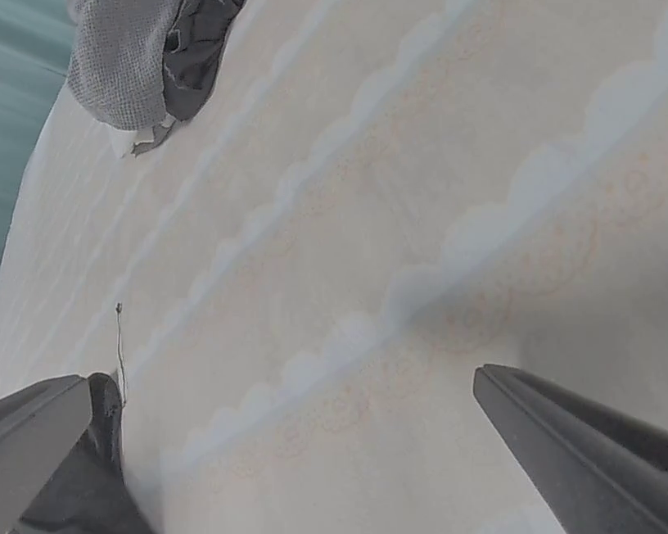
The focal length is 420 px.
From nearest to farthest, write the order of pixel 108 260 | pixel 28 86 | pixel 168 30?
pixel 168 30
pixel 108 260
pixel 28 86

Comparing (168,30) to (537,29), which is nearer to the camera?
(537,29)

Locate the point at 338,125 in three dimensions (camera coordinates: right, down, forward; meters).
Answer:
(0.003, -0.059, 0.175)

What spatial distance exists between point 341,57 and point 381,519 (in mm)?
183

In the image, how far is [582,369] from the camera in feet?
0.331

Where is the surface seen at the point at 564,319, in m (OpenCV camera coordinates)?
(0.059, 0.015, 0.106)

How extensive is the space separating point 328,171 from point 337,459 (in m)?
0.110

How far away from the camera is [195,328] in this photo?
0.229m

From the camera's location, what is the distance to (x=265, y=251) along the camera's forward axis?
0.644 feet

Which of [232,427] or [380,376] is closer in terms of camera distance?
[380,376]

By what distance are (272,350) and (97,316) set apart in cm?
24.8

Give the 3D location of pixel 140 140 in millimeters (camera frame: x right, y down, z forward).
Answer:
(-156, -98, 310)

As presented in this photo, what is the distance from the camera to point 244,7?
26.4 centimetres

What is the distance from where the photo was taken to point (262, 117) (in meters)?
0.219

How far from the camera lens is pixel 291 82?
20.6 cm

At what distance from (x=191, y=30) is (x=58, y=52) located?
5.101 feet

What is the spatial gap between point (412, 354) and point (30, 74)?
189.1 centimetres

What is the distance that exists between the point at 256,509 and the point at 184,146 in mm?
232

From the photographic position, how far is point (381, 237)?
15.1cm

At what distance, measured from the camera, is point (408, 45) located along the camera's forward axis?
154 mm

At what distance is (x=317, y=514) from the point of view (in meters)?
0.149

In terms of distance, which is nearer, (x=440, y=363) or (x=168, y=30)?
(x=440, y=363)

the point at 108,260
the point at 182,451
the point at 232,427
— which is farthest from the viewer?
the point at 108,260
